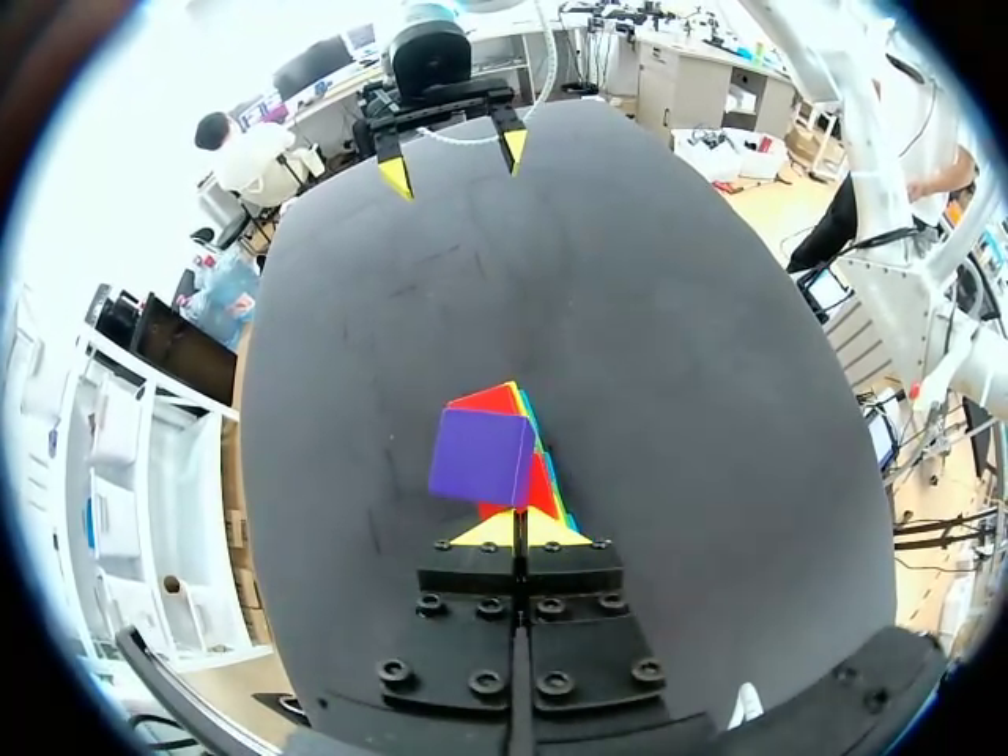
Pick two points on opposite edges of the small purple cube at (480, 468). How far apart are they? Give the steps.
Real size ≈ 3.0 cm
Edge pixels: (475, 501), (489, 413)
Size in pixels = √((489 − 475)² + (501 − 413)²) = 89 px
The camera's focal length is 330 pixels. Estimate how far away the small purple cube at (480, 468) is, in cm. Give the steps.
Depth = focal length × real size / size in pixels = 330 × 3.0 / 89 = 11.1 cm
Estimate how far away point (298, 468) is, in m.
0.272
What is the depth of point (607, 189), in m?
0.355
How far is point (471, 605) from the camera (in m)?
0.063
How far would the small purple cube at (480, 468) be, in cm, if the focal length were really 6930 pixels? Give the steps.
Depth = focal length × real size / size in pixels = 6930 × 3.0 / 89 = 233.6 cm
